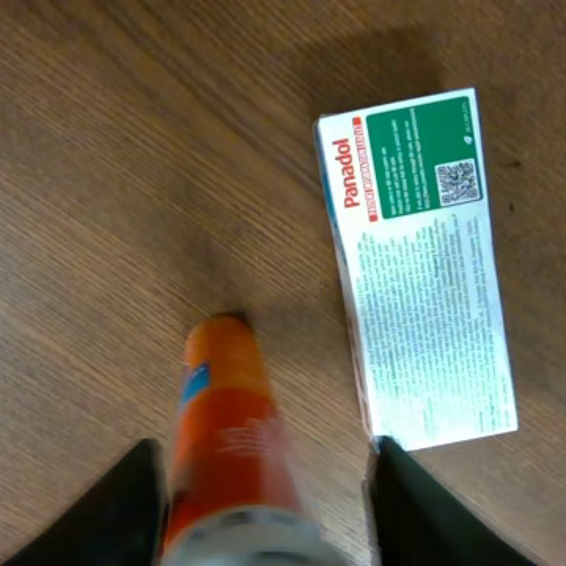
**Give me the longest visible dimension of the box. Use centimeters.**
11.9 centimeters.

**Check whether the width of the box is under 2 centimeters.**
No.

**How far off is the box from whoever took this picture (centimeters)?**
16.4 centimeters.

